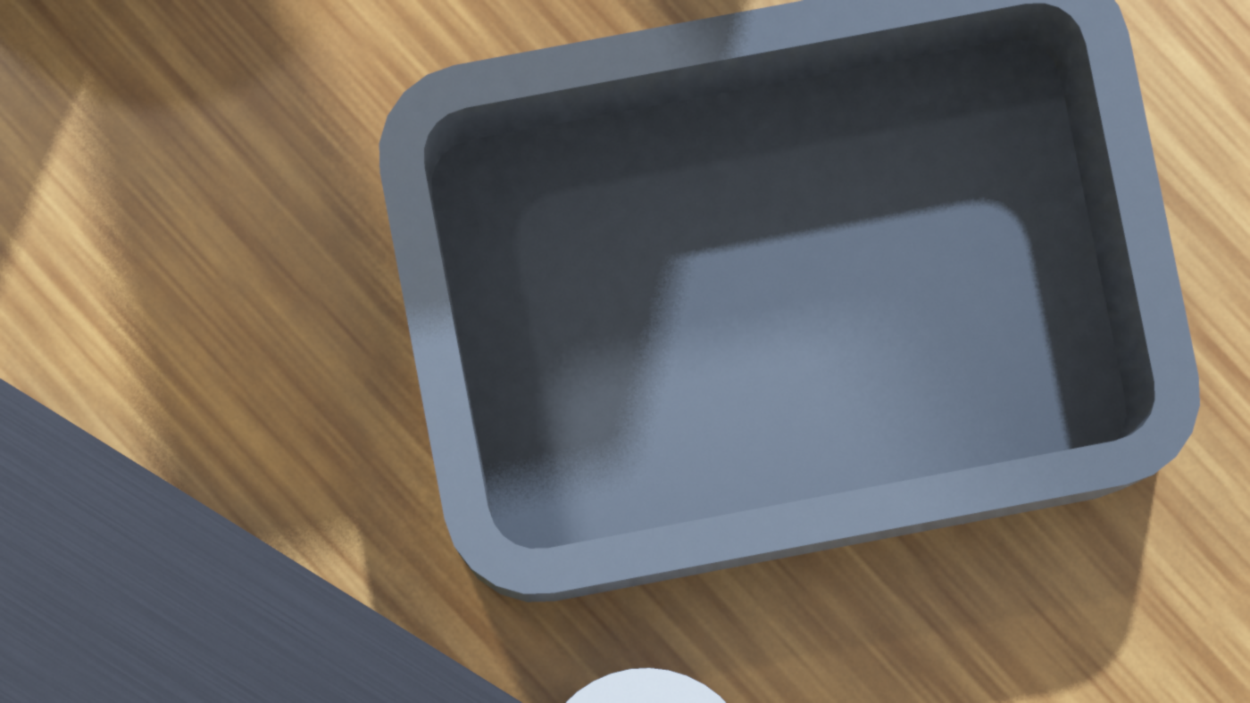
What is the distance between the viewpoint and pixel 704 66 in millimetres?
664

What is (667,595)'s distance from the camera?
2.265 ft

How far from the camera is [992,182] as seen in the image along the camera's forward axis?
694 millimetres

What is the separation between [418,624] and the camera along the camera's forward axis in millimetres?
689

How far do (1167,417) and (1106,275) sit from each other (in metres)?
0.038

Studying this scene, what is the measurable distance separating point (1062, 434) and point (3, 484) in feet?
1.027

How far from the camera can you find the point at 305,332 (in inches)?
27.31

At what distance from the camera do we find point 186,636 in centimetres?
40.5

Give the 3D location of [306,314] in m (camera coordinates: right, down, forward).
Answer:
(-0.053, -0.006, 0.694)

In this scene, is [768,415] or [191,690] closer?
[191,690]

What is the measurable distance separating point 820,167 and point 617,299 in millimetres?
40

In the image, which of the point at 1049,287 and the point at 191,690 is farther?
the point at 1049,287

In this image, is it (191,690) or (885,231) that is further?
(885,231)

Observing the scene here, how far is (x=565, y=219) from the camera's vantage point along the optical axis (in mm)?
693

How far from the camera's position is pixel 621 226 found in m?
0.693

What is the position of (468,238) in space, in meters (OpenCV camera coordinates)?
(-0.026, -0.019, 0.692)

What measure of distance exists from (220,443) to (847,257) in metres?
0.108
